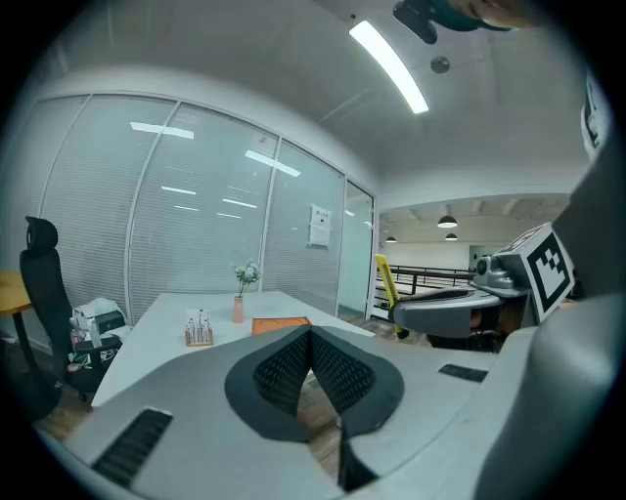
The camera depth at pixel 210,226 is 3.5 ft.
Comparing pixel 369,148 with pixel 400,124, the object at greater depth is pixel 369,148.
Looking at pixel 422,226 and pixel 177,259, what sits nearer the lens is pixel 177,259.
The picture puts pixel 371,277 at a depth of 9.1 ft.
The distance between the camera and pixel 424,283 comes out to 8.6 ft.
